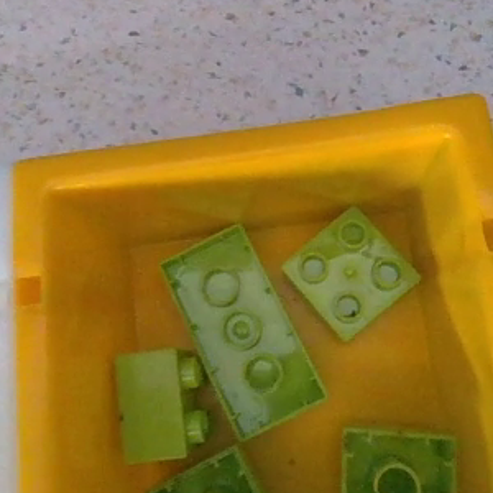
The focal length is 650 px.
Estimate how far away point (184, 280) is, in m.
0.214
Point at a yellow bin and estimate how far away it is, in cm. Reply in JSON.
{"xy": [454, 362], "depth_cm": 17.6}
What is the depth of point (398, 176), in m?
0.178
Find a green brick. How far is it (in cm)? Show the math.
Location: (400, 474)
Edge pixels: (344, 489), (456, 492)
Span in pixels = sqrt((456 - 344)^2 + (492 - 489)^2) = 112 px
True span ≈ 3.1 cm
Distance = focal length * true span / span in pixels = 650 * 3.1 / 112 = 18.0 cm
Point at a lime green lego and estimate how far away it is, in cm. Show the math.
Location: (257, 362)
Edge pixels: (197, 245), (284, 419)
Span in pixels = sqrt((284 - 197)^2 + (419 - 245)^2) = 195 px
True span ≈ 6.1 cm
Distance = focal length * true span / span in pixels = 650 * 6.1 / 195 = 20.3 cm
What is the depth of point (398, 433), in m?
0.189
